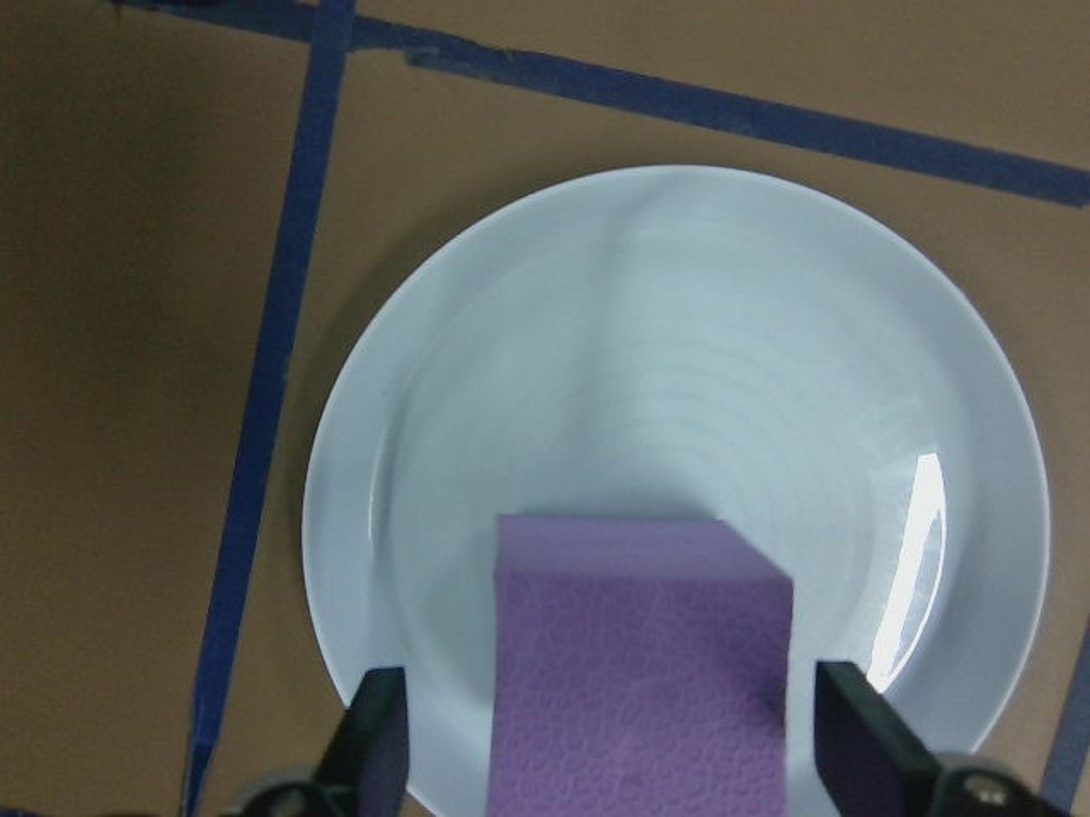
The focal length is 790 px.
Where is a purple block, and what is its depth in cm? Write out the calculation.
Position in the image: (642, 664)
Opposite edges: (496, 663), (785, 674)
Size in pixels = √((785 − 496)² + (674 − 663)²) = 289 px
Real size ≈ 5.9 cm
Depth = focal length × real size / size in pixels = 790 × 5.9 / 289 = 16.1 cm
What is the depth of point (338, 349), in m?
0.220
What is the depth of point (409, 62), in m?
0.213
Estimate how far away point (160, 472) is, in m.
0.225
